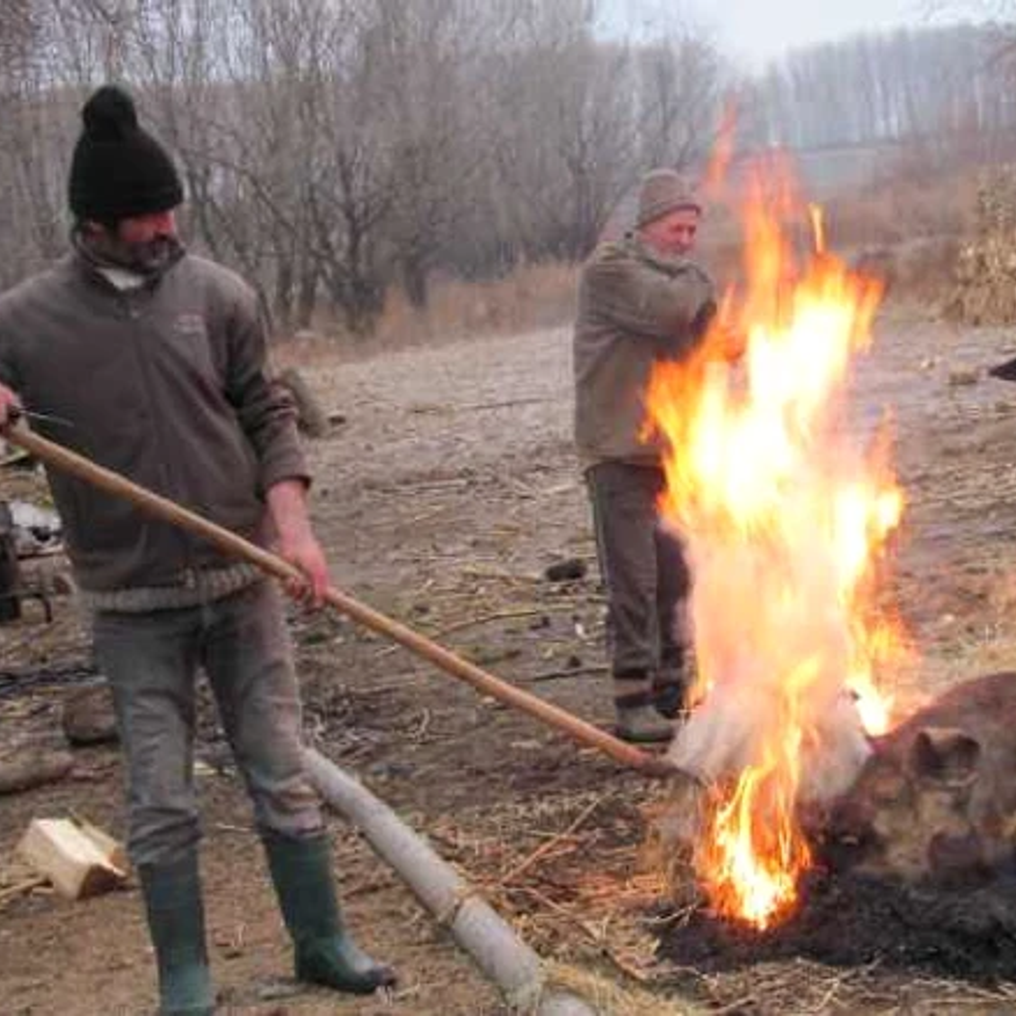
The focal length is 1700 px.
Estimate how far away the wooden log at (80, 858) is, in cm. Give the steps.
Opposite edges: (29, 822), (125, 886)
True size: about 41.2 cm
Size in pixels = sqrt((125 - 29)^2 + (886 - 822)^2) = 115 px
Depth = focal length * true size / size in pixels = 1700 * 41.2 / 115 = 609.0 cm
